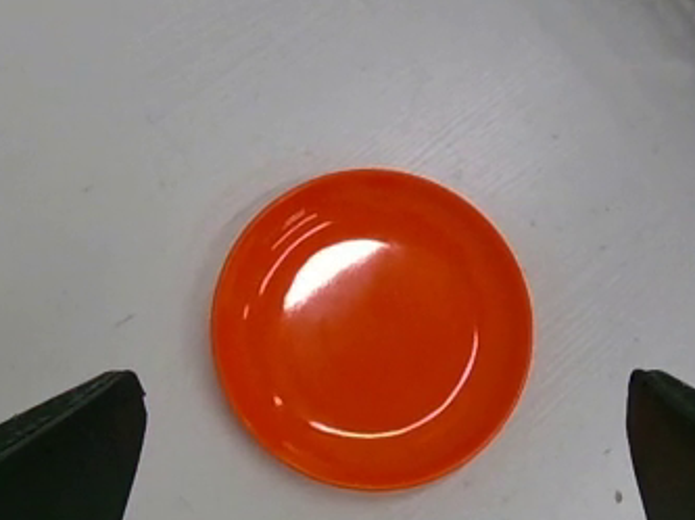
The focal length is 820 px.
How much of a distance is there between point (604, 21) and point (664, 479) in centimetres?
37.4

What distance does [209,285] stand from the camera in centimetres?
39.1

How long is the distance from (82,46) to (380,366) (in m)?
0.212

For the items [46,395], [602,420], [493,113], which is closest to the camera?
[46,395]

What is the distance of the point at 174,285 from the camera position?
390 millimetres

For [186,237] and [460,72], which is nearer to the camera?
[186,237]

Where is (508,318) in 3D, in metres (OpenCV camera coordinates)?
(0.078, 0.028, 0.392)

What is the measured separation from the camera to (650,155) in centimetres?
43.2

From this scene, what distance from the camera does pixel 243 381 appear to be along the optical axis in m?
0.372

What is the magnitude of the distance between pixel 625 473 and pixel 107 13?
0.342 m

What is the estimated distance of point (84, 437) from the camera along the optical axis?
128 mm

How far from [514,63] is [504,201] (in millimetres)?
77

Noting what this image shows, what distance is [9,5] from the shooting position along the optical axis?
411mm

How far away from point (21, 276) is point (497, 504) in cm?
24.5

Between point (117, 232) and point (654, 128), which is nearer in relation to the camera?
point (117, 232)

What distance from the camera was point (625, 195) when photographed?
426mm

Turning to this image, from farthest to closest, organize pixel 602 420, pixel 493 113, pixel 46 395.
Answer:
pixel 493 113, pixel 602 420, pixel 46 395

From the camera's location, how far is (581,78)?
0.438 metres

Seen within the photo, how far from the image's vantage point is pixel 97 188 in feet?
1.298

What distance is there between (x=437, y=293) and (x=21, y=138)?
0.685 ft

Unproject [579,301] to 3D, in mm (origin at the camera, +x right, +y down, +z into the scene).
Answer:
(119, 21, 410)

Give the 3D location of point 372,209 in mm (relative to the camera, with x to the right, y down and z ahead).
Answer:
(13, -24, 397)

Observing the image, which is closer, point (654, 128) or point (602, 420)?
point (602, 420)
